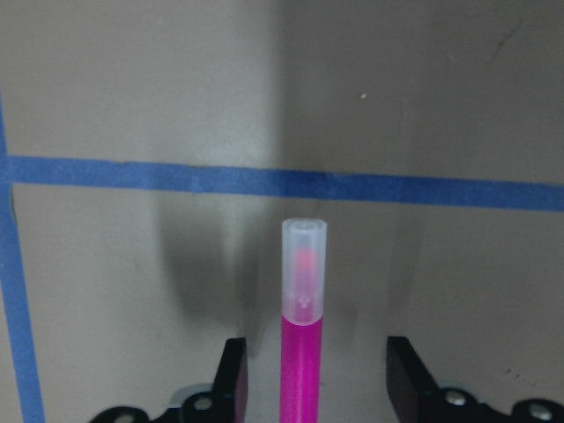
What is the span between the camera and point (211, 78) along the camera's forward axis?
0.450ft

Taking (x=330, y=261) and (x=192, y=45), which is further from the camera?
(x=330, y=261)

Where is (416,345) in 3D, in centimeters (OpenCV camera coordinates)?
(5.3, 5.3, 16.4)

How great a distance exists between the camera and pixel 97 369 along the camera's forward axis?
0.170 meters

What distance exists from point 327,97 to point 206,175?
50 millimetres

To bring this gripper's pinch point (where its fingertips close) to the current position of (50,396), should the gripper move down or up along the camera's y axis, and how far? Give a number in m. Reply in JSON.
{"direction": "down", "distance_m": 0.021}

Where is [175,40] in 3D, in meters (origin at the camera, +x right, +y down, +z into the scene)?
(-0.036, -0.057, 0.134)

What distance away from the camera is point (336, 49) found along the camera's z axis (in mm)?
134

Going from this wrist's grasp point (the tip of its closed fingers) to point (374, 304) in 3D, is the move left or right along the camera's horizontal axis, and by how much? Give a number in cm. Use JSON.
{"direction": "right", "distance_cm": 2.3}

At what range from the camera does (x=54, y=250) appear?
156mm

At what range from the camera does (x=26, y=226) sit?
0.503ft

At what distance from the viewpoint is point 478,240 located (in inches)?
5.95

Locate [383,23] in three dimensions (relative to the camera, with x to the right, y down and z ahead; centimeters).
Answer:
(3.2, -6.1, 13.2)

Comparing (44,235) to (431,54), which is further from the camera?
(44,235)

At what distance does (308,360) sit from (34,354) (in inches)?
4.48

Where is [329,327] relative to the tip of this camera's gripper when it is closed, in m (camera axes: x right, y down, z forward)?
(0.005, -0.012, 0.003)

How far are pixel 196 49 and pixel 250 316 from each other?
0.328ft

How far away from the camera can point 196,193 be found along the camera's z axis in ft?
0.487

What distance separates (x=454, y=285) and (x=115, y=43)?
14.9 centimetres

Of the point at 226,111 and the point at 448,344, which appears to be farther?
the point at 448,344

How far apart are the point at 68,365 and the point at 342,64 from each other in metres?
0.161

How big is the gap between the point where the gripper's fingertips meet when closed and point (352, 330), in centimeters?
1.8

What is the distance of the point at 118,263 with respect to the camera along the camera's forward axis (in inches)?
6.17

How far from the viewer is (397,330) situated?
162 millimetres

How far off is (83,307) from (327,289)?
0.097 metres
